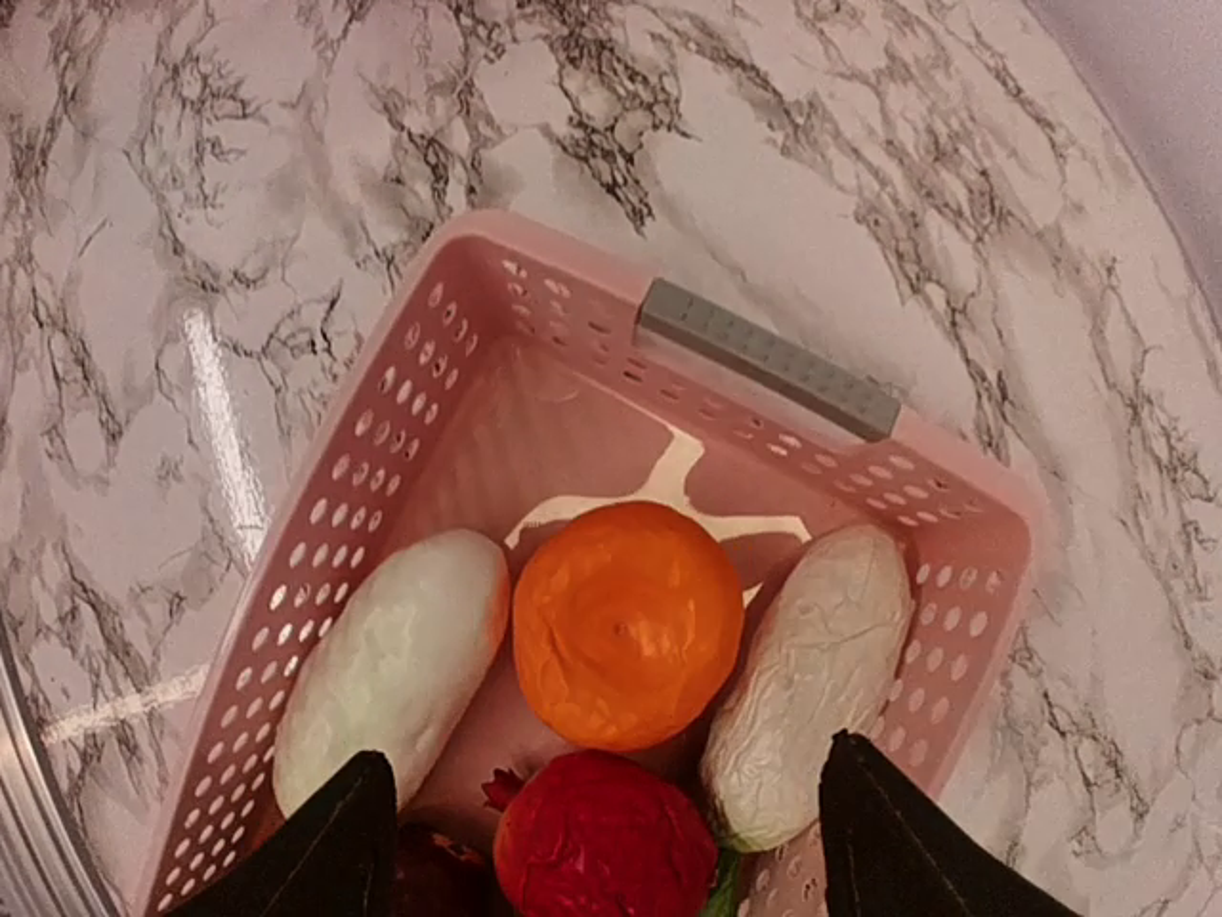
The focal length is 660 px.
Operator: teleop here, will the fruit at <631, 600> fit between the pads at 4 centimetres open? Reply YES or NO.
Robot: NO
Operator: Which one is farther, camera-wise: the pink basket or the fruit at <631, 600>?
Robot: The pink basket
